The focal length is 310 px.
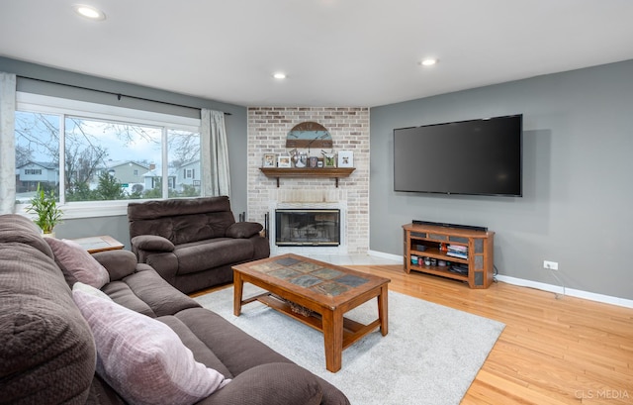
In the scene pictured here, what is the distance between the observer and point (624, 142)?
2.97 m

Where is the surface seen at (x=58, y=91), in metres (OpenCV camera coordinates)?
(-2.74, -1.18, 3.28)

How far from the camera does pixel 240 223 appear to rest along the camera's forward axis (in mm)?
4176

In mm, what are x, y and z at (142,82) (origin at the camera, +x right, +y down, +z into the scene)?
(-2097, -1446, 3717)

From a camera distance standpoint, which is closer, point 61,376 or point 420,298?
point 61,376

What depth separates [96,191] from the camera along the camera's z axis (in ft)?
12.1

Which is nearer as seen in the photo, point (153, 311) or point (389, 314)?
point (153, 311)

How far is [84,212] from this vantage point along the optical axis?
138 inches

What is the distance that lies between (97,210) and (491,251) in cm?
467

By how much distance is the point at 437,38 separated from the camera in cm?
252

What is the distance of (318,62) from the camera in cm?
306

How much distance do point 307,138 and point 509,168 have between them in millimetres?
2855

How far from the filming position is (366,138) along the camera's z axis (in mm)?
4984

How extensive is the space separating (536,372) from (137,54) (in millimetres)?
4061

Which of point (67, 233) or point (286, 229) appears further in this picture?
point (286, 229)

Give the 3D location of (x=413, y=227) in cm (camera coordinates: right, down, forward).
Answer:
(128, 33, 405)

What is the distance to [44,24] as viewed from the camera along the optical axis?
2.31 m

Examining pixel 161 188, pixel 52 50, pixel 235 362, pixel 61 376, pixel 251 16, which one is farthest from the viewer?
pixel 161 188

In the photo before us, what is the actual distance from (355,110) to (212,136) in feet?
7.45

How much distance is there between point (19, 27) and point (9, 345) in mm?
3010

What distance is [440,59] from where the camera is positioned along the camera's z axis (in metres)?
2.98

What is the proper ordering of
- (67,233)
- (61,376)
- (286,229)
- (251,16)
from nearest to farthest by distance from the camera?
(61,376) → (251,16) → (67,233) → (286,229)

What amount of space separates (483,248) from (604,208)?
1173 millimetres
